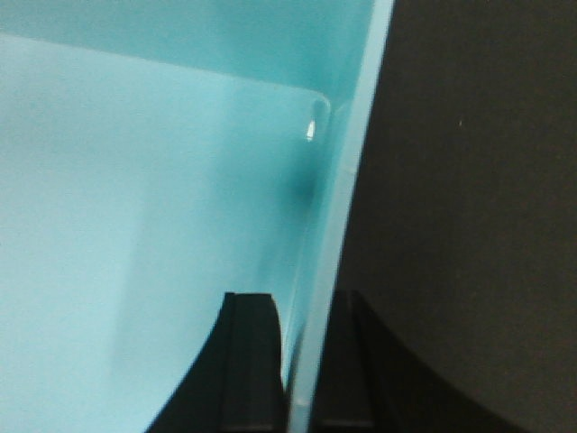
Please report the distance between the lens and pixel (127, 211). (in inches) About 7.6 inches.
Which object has the greater depth, pixel (345, 399) or pixel (124, 175)? Pixel (124, 175).
Camera distance of pixel (462, 279)? (in inches) About 11.0 inches.
Depth reading at pixel (270, 184)? (in inches) About 7.9 inches.
distance pixel (270, 184) and pixel (462, 279)
(in inches) About 6.0 inches.
